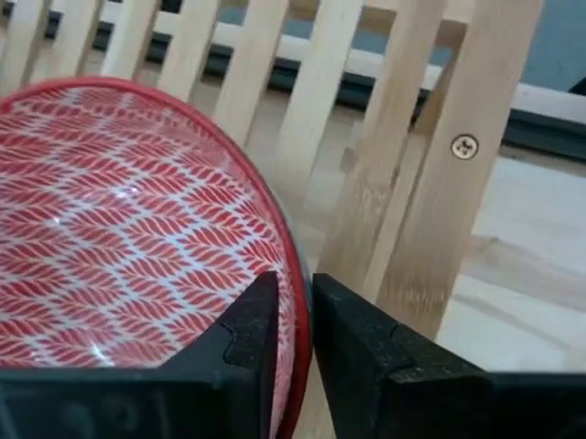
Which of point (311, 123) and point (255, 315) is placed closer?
point (255, 315)

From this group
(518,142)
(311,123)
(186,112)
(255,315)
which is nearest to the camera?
(255,315)

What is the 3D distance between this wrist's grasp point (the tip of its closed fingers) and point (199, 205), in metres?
0.045

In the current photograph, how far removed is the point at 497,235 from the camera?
29.0cm

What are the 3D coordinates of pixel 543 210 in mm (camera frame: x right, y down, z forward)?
(172, -6, 287)

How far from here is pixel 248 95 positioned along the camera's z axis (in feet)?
0.457

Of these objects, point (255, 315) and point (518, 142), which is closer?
point (255, 315)

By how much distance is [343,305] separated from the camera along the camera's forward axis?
84mm

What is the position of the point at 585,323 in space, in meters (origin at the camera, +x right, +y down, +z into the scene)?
(0.195, 0.070, 0.279)

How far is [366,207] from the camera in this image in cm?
13.1

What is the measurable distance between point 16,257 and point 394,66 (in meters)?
0.146

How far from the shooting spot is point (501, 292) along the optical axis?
0.288 meters

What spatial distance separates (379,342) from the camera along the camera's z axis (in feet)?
0.224

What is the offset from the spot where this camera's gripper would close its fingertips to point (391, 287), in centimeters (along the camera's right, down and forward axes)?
(3.0, 0.2, 1.9)

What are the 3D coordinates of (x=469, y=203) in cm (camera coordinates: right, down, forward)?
(5.4, -0.5, 12.7)

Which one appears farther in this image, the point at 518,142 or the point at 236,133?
the point at 518,142

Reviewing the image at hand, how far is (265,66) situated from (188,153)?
1.69 inches

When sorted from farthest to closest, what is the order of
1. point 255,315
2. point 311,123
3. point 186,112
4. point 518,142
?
point 518,142, point 311,123, point 186,112, point 255,315

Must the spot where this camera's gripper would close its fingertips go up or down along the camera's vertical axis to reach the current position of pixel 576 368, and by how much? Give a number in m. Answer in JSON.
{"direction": "down", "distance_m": 0.081}

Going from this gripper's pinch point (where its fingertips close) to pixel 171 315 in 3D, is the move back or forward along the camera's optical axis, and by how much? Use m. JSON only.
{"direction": "forward", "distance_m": 0.025}

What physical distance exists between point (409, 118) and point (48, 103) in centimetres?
11.3

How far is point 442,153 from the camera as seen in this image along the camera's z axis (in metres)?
0.128

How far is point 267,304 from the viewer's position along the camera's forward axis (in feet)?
0.273

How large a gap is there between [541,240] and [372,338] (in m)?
0.267

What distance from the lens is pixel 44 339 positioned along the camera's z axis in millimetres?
135

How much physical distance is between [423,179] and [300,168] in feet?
0.128

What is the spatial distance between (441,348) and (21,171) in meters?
0.136
